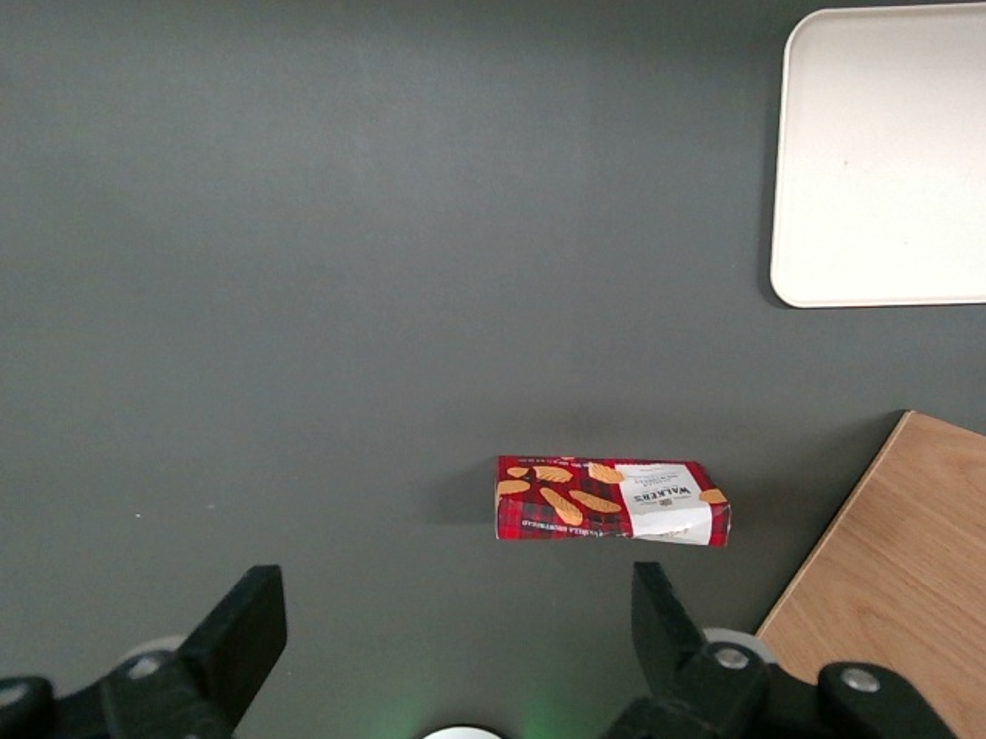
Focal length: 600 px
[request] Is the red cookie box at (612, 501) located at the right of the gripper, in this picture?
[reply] yep
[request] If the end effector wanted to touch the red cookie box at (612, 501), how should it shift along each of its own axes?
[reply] right: 123 mm, down: 130 mm and forward: 385 mm
